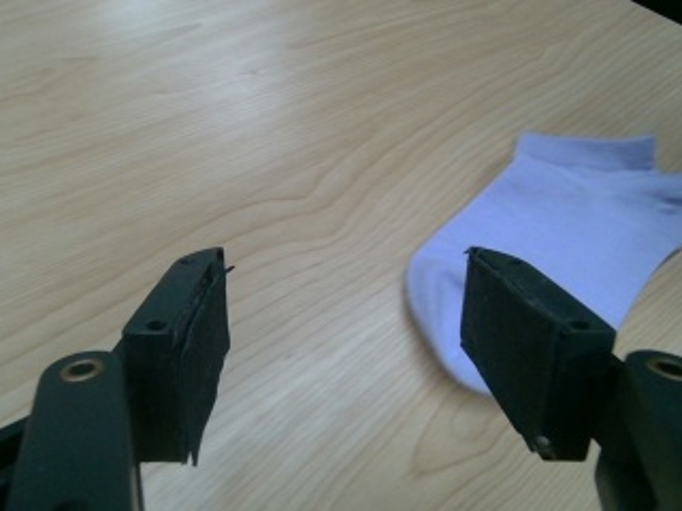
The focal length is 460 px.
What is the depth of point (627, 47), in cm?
32.3
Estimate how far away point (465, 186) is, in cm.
23.5
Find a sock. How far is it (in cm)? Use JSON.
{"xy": [582, 211], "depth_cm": 23.0}
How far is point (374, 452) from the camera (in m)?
0.159
